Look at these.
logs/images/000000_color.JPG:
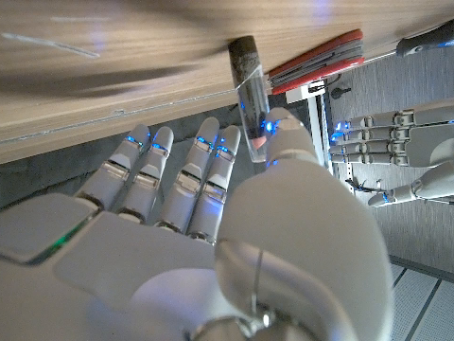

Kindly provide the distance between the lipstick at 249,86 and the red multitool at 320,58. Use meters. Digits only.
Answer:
0.139
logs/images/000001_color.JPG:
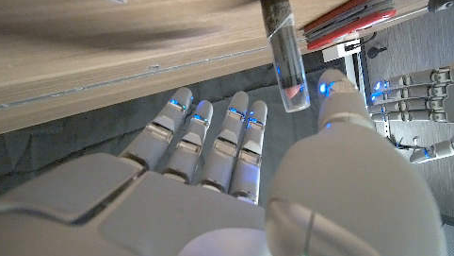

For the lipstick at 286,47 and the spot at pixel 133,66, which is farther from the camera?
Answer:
spot at pixel 133,66
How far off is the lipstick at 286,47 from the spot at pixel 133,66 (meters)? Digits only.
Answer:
0.167
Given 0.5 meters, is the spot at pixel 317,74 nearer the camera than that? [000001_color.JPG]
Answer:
no
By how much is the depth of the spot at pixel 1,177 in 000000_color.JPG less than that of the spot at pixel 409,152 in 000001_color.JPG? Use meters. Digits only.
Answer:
1.222
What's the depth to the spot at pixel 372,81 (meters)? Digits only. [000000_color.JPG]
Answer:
1.713
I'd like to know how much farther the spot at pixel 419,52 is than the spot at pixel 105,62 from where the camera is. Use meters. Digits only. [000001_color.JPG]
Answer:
1.239
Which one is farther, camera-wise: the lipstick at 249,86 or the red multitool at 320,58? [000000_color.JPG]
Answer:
red multitool
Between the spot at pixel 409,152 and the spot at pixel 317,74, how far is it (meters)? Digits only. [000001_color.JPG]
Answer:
1.465
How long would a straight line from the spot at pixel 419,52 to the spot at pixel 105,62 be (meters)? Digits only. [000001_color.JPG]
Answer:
2.030
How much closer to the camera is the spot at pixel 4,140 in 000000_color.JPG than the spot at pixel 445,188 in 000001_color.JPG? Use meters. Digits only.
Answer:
1.309
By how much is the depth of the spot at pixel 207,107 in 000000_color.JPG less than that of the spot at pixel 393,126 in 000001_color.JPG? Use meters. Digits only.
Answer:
1.189
